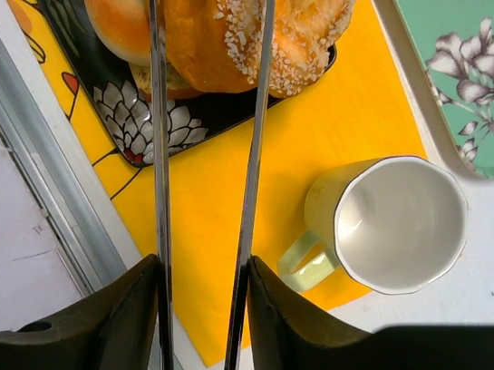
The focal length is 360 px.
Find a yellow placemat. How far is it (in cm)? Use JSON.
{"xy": [227, 172], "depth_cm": 31.3}
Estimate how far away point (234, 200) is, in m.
0.317
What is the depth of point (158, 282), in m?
0.139
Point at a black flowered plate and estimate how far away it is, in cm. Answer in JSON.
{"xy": [138, 127], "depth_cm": 29.9}
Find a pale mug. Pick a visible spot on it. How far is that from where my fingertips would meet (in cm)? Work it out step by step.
Where the fingertips would meet: at (203, 262), depth ≈ 14.9 cm
Pale mug: at (400, 222), depth ≈ 25.6 cm
Ahead = object depth - fingertip depth = 25.6 - 14.9 = 10.7 cm
Right of the fingertips ≈ 13.8 cm
Down from the fingertips ≈ -1.7 cm
Distance = √(ahead² + right² + down²) = √(10.7² + 13.8² + (-1.7)²) = 17.5 cm
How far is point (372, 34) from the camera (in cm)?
29.4
